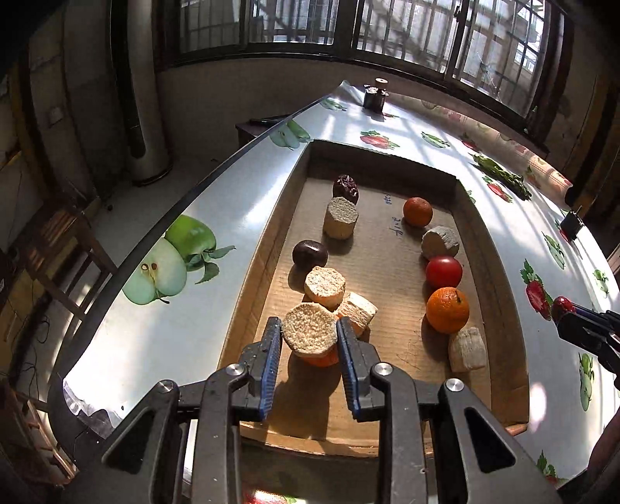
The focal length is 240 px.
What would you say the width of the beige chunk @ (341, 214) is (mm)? 26
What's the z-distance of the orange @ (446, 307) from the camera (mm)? 140
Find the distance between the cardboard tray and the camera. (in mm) 191
